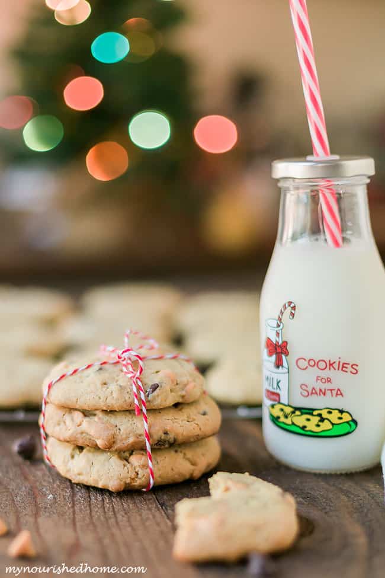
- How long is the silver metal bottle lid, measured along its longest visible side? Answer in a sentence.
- I'd guess 4 cm.
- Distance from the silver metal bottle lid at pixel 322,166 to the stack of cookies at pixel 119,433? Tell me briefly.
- About 14 cm.
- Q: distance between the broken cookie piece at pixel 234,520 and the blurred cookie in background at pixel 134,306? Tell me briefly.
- Somewhere around 37 cm.
